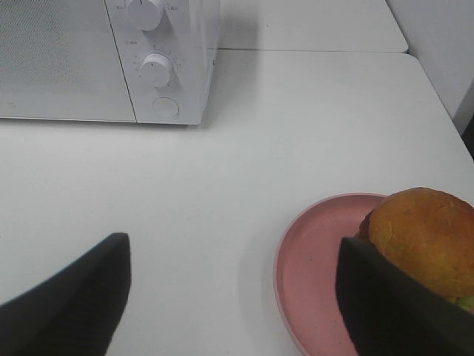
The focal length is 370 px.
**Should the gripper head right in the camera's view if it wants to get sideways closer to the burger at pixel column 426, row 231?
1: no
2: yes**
2

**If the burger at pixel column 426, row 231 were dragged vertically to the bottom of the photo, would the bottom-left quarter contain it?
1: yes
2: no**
2

